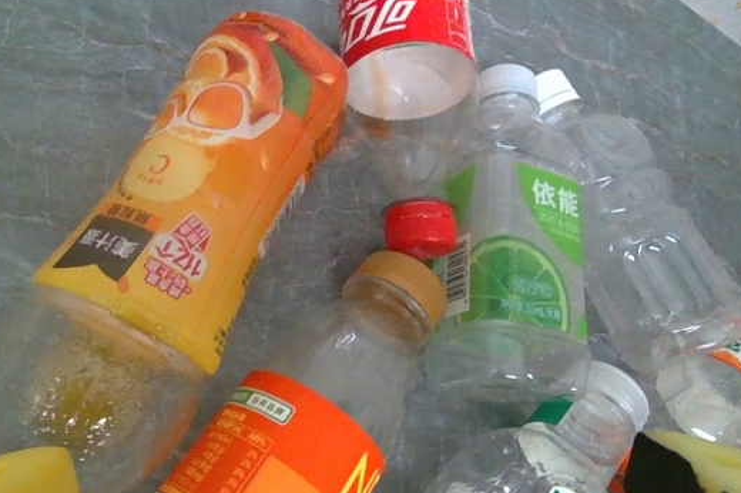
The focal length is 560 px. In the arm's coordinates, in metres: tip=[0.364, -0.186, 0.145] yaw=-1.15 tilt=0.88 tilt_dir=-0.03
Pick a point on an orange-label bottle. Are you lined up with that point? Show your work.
Orange-label bottle: at (271, 482)
Spot straight below the gripper: (224, 454)
Error right in the image ≈ 0.012 m
Error up in the image ≈ -0.008 m
Image right, in the arm's axes = (cos(yaw), sin(yaw)) = (cos(-1.15), sin(-1.15)) = (0.408, -0.913)
Image up, in the arm's axes = (-sin(yaw), cos(yaw)) = (0.913, 0.408)
Move = error right × image right + error up × image up = 0.012 × (0.408, -0.913) + (-0.008) × (0.913, 0.408) = (-0.002, -0.014) m
Goal = tip + move = (0.364, -0.186) + (-0.002, -0.014) = (0.362, -0.200) m
Distance to move = √((-0.002)² + (-0.014)²) = 0.014 m
Lined up (within 0.02 m)? 0.014 < 0.02, so yes
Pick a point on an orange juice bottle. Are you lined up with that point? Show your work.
Orange juice bottle: at (200, 247)
Spot straight below the gripper: (224, 454)
Error right in the image ≈ -0.013 m
Error up in the image ≈ 0.059 m
Image right, in the arm's axes = (cos(yaw), sin(yaw)) = (cos(-1.15), sin(-1.15)) = (0.408, -0.913)
Image up, in the arm's axes = (-sin(yaw), cos(yaw)) = (0.913, 0.408)
Move = error right × image right + error up × image up = -0.013 × (0.408, -0.913) + 0.059 × (0.913, 0.408) = (0.049, 0.036) m
Goal = tip + move = (0.364, -0.186) + (0.049, 0.036) = (0.413, -0.150) m
Distance to move = √(0.049² + 0.036²) = 0.061 m
Lined up (within 0.02 m)? 0.061 ≥ 0.02, so no
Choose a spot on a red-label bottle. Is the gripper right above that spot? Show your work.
Red-label bottle: at (406, 12)
Spot straight below the gripper: (224, 454)
Error right in the image ≈ 0.064 m
Error up in the image ≈ 0.173 m
Image right, in the arm's axes = (cos(yaw), sin(yaw)) = (cos(-1.15), sin(-1.15)) = (0.408, -0.913)
Image up, in the arm's axes = (-sin(yaw), cos(yaw)) = (0.913, 0.408)
Move = error right × image right + error up × image up = 0.064 × (0.408, -0.913) + 0.173 × (0.913, 0.408) = (0.184, 0.012) m
Goal = tip + move = (0.364, -0.186) + (0.184, 0.012) = (0.548, -0.174) m
Distance to move = √(0.184² + 0.012²) = 0.184 m
Lined up (within 0.02 m)? 0.184 ≥ 0.02, so no
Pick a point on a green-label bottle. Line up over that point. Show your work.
Green-label bottle: at (520, 247)
Spot straight below the gripper: (224, 454)
Error right in the image ≈ 0.114 m
Error up in the image ≈ 0.077 m
Image right, in the arm's axes = (cos(yaw), sin(yaw)) = (cos(-1.15), sin(-1.15)) = (0.408, -0.913)
Image up, in the arm's axes = (-sin(yaw), cos(yaw)) = (0.913, 0.408)
Move = error right × image right + error up × image up = 0.114 × (0.408, -0.913) + 0.077 × (0.913, 0.408) = (0.117, -0.073) m
Goal = tip + move = (0.364, -0.186) + (0.117, -0.073) = (0.481, -0.259) m
Distance to move = √(0.117² + (-0.073)²) = 0.138 m
Already lined up (within 0.02 m)? 0.138 ≥ 0.02, so no
